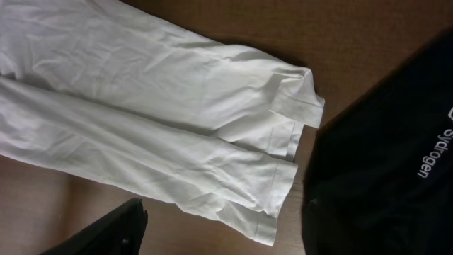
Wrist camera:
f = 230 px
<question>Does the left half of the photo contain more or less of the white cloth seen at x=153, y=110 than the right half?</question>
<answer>More.</answer>
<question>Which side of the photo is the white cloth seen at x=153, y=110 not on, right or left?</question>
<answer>Right.</answer>
